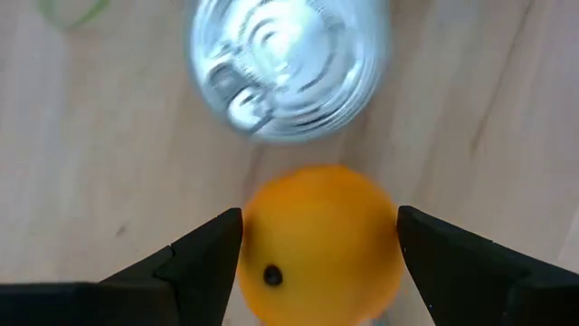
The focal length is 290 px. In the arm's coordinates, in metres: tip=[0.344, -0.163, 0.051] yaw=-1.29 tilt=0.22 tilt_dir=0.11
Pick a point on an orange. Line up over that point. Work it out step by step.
Orange: pixel (316, 244)
Going straight down, the gripper lands at: (319, 217)
Gap right in the image ≈ -0.002 m
Gap up in the image ≈ -0.008 m
Image right, in the arm's axes = (cos(yaw), sin(yaw)) = (cos(-1.29), sin(-1.29)) = (0.277, -0.961)
Image up, in the arm's axes = (-sin(yaw), cos(yaw)) = (0.961, 0.277)
Move = gap right × image right + gap up × image up = -0.002 × (0.277, -0.961) + (-0.008) × (0.961, 0.277) = (-0.008, 0.000) m
New position = tip + move = (0.344, -0.163) + (-0.008, 0.000) = (0.336, -0.163) m
Distance to move = √((-0.008)² + 0.000²) = 0.008 m
Already lined up (within 0.02 m)? 0.008 < 0.02, so yes
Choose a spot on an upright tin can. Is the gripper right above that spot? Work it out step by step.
Upright tin can: pixel (285, 62)
Going straight down, the gripper lands at: (319, 217)
Gap right in the image ≈ -0.012 m
Gap up in the image ≈ 0.061 m
Image right, in the arm's axes = (cos(yaw), sin(yaw)) = (cos(-1.29), sin(-1.29)) = (0.277, -0.961)
Image up, in the arm's axes = (-sin(yaw), cos(yaw)) = (0.961, 0.277)
Move = gap right × image right + gap up × image up = -0.012 × (0.277, -0.961) + 0.061 × (0.961, 0.277) = (0.055, 0.028) m
New position = tip + move = (0.344, -0.163) + (0.055, 0.028) = (0.399, -0.135) m
Distance to move = √(0.055² + 0.028²) = 0.062 m
Lined up (within 0.02 m)? 0.062 ≥ 0.02, so no
